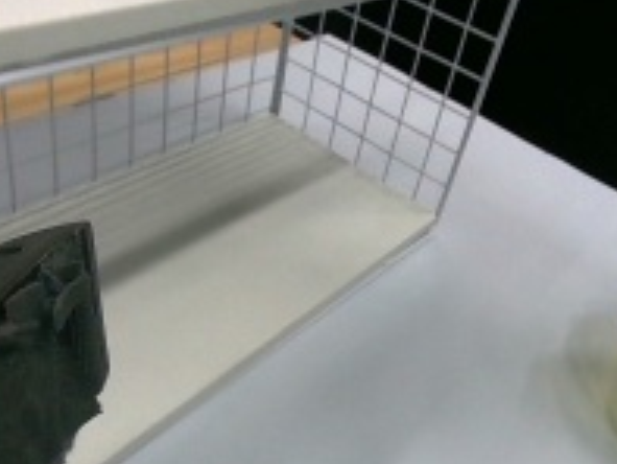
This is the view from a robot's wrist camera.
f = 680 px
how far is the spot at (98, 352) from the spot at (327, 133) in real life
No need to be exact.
46 centimeters.
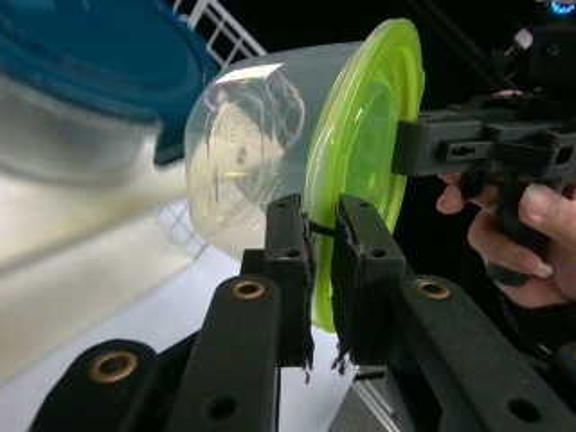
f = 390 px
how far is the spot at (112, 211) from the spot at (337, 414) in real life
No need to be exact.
36 centimeters.
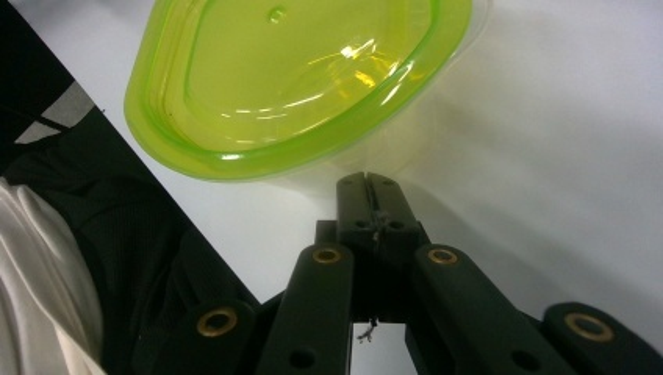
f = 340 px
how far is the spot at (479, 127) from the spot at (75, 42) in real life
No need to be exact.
31 centimeters.
